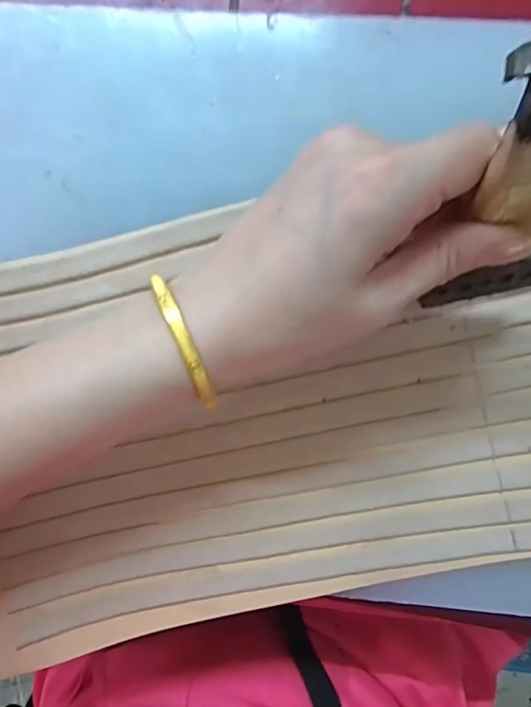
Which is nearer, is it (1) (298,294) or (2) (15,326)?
(1) (298,294)

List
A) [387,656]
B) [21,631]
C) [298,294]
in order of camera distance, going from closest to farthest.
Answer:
[298,294], [21,631], [387,656]

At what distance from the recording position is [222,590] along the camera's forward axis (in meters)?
0.23

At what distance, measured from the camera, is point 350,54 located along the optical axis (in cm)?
24.2

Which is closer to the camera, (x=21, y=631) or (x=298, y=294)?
(x=298, y=294)

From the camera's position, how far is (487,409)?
238mm

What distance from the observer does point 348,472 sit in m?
0.24

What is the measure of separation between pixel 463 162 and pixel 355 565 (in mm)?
176

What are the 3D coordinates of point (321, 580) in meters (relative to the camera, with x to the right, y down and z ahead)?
(0.026, 0.112, 0.237)

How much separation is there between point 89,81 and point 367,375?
0.18 m

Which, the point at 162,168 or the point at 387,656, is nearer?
the point at 162,168

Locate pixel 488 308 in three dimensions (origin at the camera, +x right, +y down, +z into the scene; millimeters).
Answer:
(97, -16, 240)

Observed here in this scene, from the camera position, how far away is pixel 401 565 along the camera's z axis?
0.24 m

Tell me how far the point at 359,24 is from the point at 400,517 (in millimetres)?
219

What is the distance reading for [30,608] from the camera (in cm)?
21.6

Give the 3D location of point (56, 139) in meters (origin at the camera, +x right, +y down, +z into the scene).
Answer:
(-0.098, -0.096, 0.239)

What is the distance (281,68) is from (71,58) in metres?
0.09

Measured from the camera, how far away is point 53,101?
0.24 meters

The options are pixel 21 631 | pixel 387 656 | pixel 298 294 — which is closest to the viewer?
pixel 298 294

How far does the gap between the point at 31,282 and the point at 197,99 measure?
111 millimetres

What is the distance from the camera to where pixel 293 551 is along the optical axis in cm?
23.3

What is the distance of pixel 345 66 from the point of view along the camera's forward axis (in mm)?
242

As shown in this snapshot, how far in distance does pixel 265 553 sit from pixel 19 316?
16.0cm
